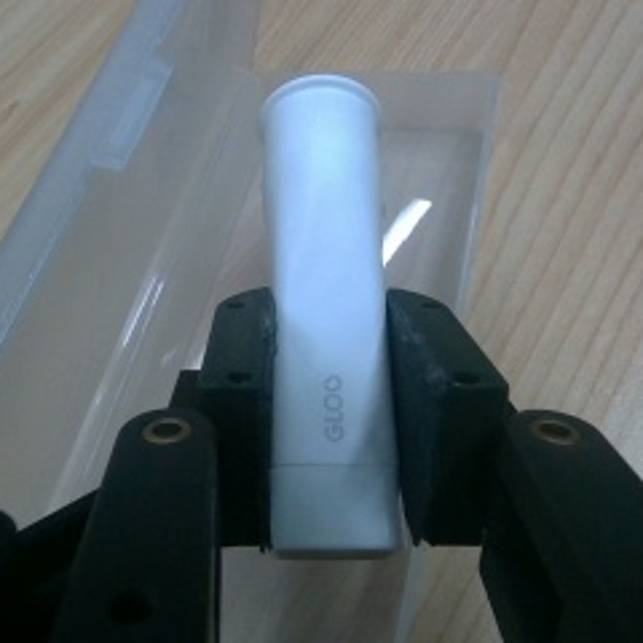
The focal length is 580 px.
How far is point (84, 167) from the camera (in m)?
0.07
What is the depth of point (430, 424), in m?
0.07
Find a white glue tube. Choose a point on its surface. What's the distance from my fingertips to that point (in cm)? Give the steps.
Where the fingertips would meet: at (323, 360), depth ≈ 11.4 cm
White glue tube: at (333, 496), depth ≈ 8.4 cm
Forward = object depth − fingertip depth = 8.4 − 11.4 = -3.0 cm
Right of the fingertips ≈ -0.1 cm
Down from the fingertips ≈ 1.8 cm
Total distance = √(forward² + right² + down²) = √((-3.0)² + (-0.1)² + 1.8²) = 3.5 cm
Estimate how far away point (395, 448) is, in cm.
8.9
